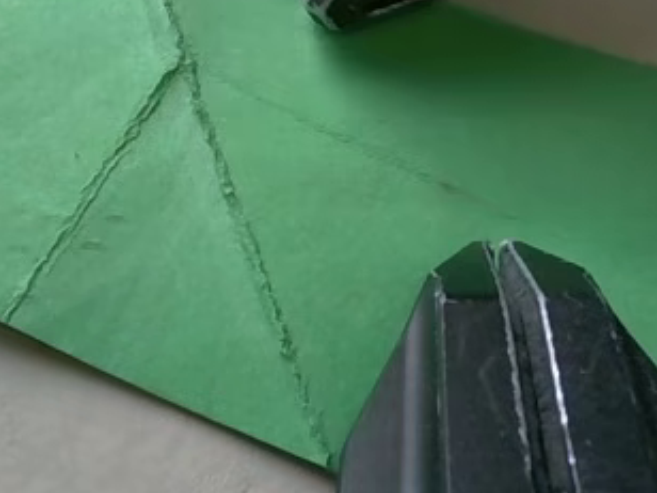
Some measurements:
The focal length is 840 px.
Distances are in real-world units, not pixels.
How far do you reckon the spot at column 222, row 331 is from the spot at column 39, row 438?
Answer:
22 millimetres
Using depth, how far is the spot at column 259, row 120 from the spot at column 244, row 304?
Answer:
26 millimetres
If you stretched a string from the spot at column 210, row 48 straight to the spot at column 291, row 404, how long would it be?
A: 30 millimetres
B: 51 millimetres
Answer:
B
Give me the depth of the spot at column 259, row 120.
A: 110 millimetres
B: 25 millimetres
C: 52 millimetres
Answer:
A
